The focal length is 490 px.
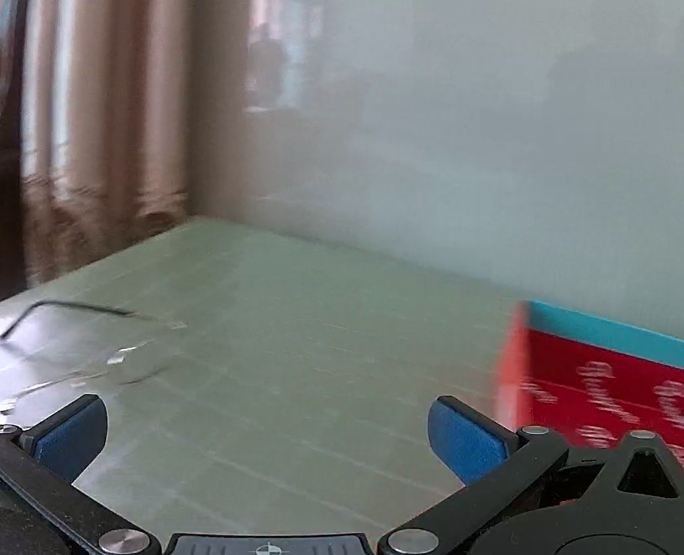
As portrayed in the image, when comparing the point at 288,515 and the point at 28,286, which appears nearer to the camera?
the point at 288,515

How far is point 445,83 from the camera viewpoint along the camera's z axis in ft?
1.599

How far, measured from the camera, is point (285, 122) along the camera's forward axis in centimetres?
56.4

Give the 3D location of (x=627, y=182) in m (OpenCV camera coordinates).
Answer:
(0.300, -0.097, 0.445)

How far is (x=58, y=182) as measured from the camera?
0.508m

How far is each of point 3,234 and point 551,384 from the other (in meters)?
0.682

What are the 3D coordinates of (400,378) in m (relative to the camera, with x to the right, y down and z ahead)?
(0.039, 0.066, 0.317)

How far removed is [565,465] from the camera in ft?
0.295

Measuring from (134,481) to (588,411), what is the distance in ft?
0.933

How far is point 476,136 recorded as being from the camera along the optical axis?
0.492 m

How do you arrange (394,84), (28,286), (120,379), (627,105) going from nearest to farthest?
(120,379) → (627,105) → (394,84) → (28,286)

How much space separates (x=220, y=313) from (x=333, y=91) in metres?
0.304

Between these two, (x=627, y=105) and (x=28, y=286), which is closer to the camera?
(x=627, y=105)

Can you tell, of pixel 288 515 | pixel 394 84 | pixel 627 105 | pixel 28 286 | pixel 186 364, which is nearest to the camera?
pixel 288 515

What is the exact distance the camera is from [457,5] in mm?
455

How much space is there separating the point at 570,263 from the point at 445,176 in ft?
0.541

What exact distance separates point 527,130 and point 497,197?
7.9 centimetres

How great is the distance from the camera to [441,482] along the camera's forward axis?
23.3 centimetres

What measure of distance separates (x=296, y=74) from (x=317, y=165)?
0.367ft

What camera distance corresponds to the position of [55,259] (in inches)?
21.35

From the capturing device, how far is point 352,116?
1.754 ft

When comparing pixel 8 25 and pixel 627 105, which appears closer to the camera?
pixel 627 105

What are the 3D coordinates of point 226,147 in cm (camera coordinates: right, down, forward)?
(-14.5, -16.8, 60.2)
